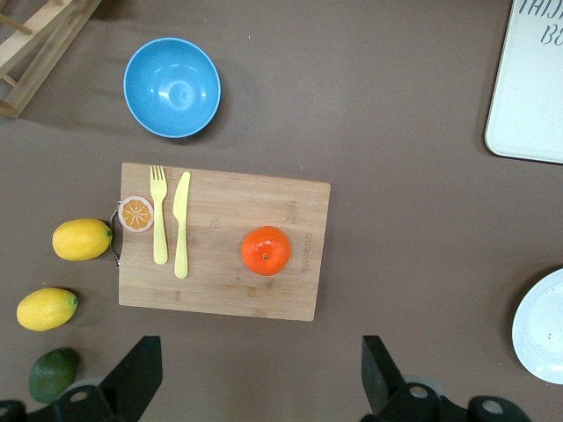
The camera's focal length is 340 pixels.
- Quick one: fingertip distance to the orange @ column 266, row 246 (inches)?
- 13 in
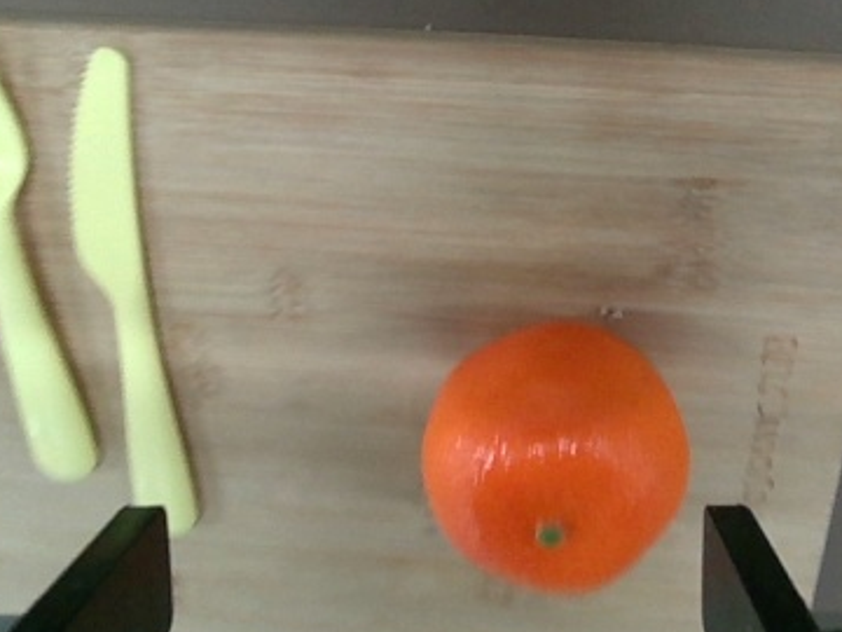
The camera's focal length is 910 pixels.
- Quick one: fingertip distance to the orange @ column 553, row 443 (inches)?
- 3 in
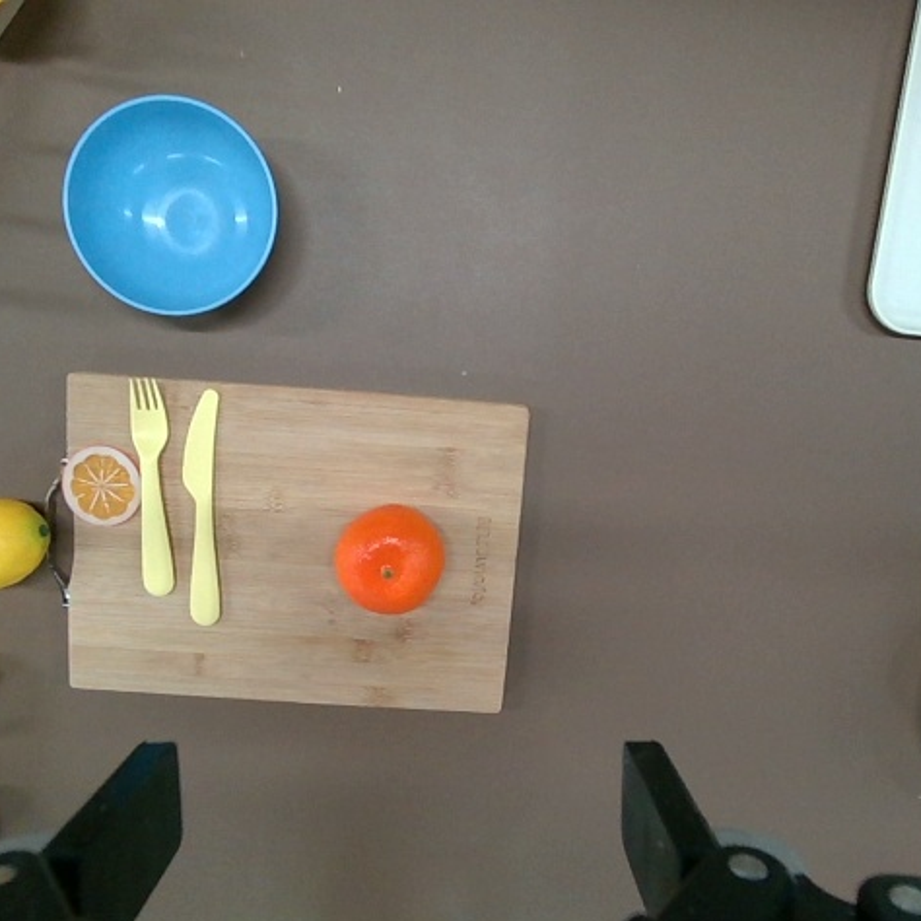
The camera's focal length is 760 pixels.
- Quick one: fingertip distance to the orange @ column 391, row 552 (inches)?
- 13 in
